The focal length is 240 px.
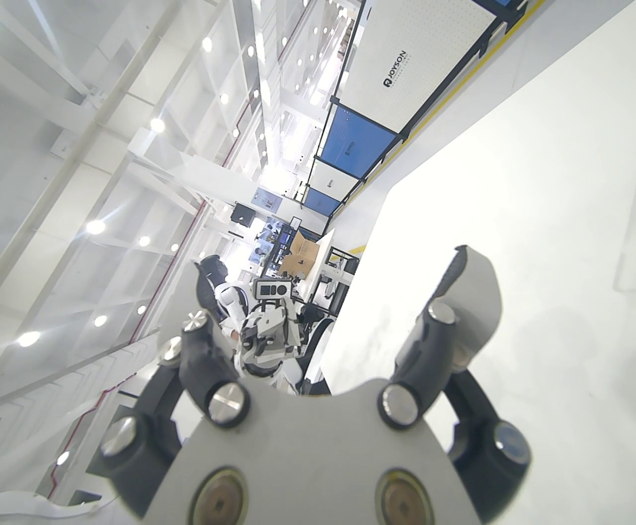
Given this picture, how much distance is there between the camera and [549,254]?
7.99 inches

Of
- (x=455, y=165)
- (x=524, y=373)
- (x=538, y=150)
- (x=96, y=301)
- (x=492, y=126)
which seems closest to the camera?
(x=524, y=373)

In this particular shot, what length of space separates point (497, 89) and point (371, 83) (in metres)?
1.297

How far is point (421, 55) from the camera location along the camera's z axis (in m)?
1.987

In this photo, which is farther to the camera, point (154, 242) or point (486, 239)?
point (154, 242)

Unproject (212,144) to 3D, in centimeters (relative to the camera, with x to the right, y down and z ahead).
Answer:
(-262.8, -258.7, 533.6)

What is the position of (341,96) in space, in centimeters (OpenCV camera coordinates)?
(22.3, -181.6, 260.3)

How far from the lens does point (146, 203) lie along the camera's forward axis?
4.557 m

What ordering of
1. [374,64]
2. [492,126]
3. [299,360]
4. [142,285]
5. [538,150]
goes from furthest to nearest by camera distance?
[142,285] > [374,64] > [299,360] > [492,126] > [538,150]

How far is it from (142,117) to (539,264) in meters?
5.157

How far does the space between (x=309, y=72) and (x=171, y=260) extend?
19.111 ft

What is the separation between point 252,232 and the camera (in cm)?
559.1

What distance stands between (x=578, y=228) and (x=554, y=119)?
0.498 feet

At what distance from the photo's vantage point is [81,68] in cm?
285.9

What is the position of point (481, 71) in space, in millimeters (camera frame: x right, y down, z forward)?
(1232, -1401, 1729)

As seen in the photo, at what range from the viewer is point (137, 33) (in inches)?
131.38

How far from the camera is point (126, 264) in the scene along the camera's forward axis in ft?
15.085

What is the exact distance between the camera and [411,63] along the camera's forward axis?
2.065 m

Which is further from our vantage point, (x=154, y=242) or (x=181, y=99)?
(x=154, y=242)

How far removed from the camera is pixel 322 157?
373.7cm

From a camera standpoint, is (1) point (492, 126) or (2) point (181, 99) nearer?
(1) point (492, 126)

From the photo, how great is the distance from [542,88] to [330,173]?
394.2 cm

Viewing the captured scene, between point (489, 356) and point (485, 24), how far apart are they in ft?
8.369
